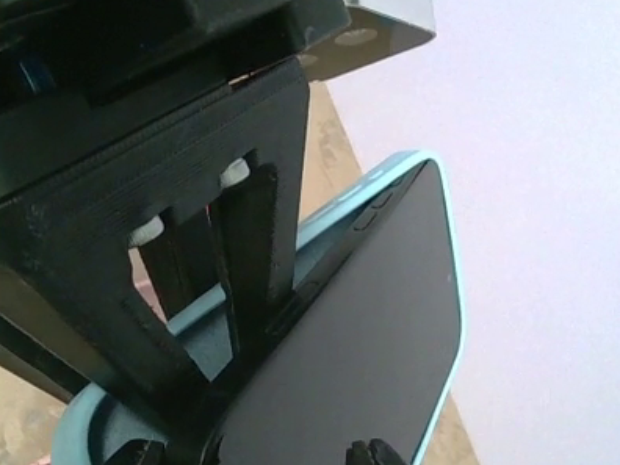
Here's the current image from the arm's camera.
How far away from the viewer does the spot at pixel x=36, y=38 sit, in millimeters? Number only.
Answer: 72
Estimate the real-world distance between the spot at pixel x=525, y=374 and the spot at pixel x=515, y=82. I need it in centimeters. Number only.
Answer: 25.4
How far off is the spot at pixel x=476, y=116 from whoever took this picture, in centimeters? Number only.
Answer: 56.4
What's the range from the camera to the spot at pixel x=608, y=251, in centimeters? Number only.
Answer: 50.7
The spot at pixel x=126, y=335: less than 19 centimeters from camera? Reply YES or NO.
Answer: YES
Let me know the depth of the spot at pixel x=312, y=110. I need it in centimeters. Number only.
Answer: 62.1
